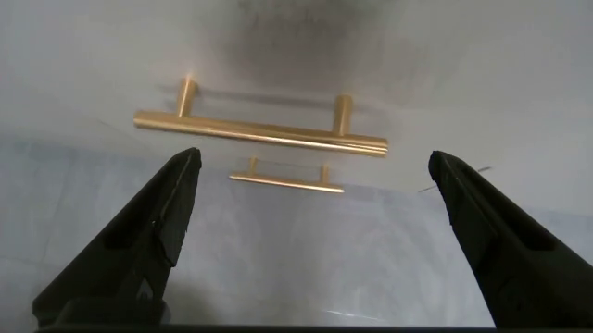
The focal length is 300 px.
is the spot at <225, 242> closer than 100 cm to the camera Yes
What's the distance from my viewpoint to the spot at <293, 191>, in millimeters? 610 mm from the camera.
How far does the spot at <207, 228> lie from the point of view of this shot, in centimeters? It's roughly 60.8 cm from the lens.
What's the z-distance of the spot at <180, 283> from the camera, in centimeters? That's 59.6 cm.
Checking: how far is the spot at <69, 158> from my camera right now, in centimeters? Maybe 64.5 cm.
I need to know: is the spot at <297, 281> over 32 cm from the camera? Yes
